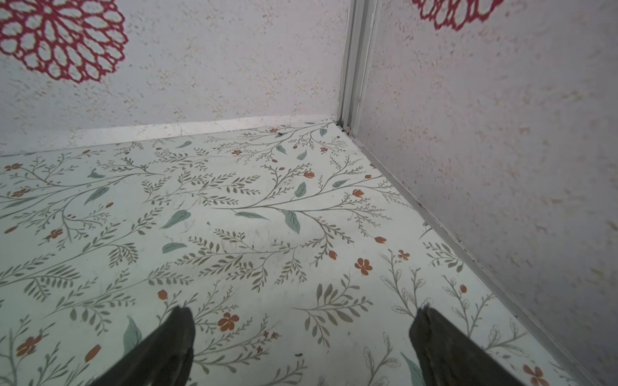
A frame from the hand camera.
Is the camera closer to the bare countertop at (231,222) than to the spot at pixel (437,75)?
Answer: yes
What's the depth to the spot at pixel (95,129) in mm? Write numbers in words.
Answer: three hundred ninety-eight millimetres
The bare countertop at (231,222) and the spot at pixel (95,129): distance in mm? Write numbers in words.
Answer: three hundred forty-four millimetres
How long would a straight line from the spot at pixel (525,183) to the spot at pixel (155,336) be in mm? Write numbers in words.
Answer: three hundred eighteen millimetres
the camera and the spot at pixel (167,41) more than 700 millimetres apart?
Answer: no
